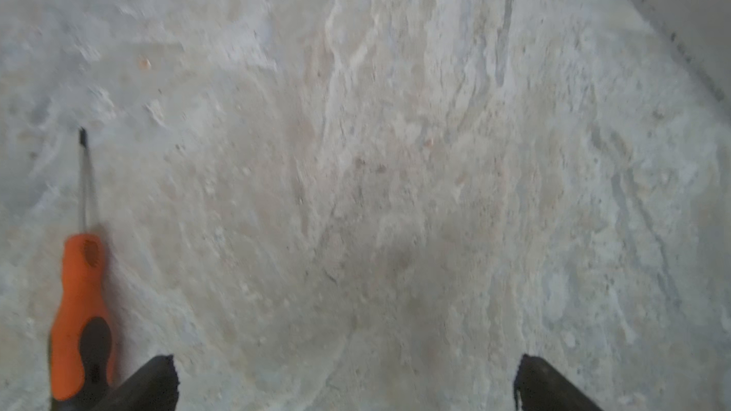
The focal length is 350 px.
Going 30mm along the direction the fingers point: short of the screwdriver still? Yes
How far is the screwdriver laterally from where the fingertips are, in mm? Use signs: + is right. -122
